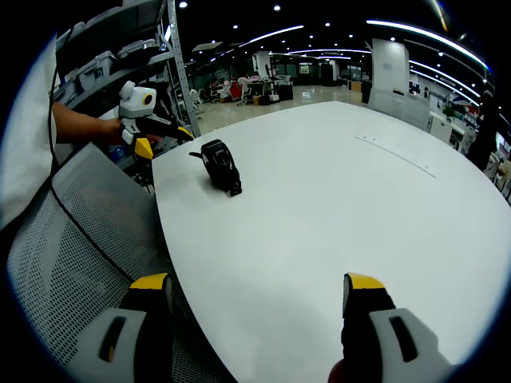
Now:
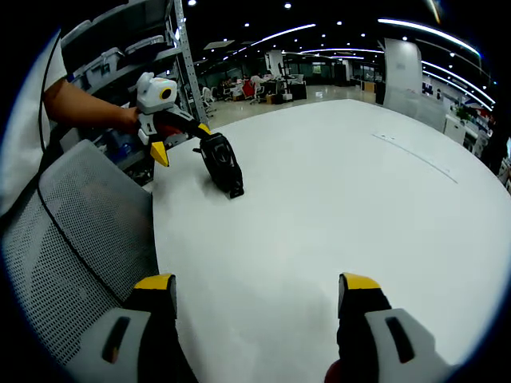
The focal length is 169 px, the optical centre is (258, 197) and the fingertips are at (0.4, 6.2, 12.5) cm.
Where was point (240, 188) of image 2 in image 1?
[239, 187]
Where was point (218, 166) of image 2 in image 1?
[218, 169]
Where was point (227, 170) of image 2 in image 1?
[227, 172]
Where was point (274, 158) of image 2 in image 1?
[267, 161]
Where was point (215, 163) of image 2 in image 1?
[216, 167]
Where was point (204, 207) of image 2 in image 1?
[204, 206]
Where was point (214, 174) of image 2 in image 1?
[213, 176]
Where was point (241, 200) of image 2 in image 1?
[240, 200]
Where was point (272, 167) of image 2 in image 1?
[266, 169]
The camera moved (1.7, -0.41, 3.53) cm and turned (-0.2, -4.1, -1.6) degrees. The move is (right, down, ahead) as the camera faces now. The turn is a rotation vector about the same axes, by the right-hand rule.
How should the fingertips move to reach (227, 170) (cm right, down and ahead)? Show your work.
Match in image 1: (227, 172)
Lens distortion: small
With the camera's turn undone = (227, 172) rotated by (0.2, 4.1, 1.6) degrees = (240, 171)
Disparity in x = 240 − 227 = 13 px
Pixels from centre = 240 − 258 = -18 px
Depth = (focal length × move right − pixels from centre × move ahead) / disparity = (169 × 1.7 − (-18) × 3.53) / 13 = (287.3 − (-63.54)) / 13 = 350.84 / 13 = 27.0 cm
Right of the camera = (x − centre x) × depth / focal length = (227 − 258) × 27.0 / 169 = -5.0 cm
Down from the camera = (y − centre y) × depth / focal length = (170 − 197) × 27.0 / 169 = -4.3 cm
Offset = (right, down, depth) − fingertips = (-5.0, -4.3, 27.0) − (0.4, 6.2, 12.5) = (-5.4, -10.5, 14.5) cm
Would closing now pinch that exact spot? no
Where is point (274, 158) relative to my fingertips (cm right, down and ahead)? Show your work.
Match in image 1: (267, 161)
Lens distortion: small
With the camera's turn undone = (267, 161) rotated by (0.2, 4.1, 1.6) degrees = (280, 161)
Disparity in x = 280 − 274 = 6 px, too small to triangulate
Depth by eye ≈ 33.9 cm
Right of the camera ≈ 3.2 cm
Down from the camera ≈ -8.0 cm
Offset = (right, down, depth) − fingertips = (3.2, -8.0, 33.9) − (0.4, 6.2, 12.5) = (2.8, -14.2, 21.4) cm
Would closing now pinch that exact spot? no
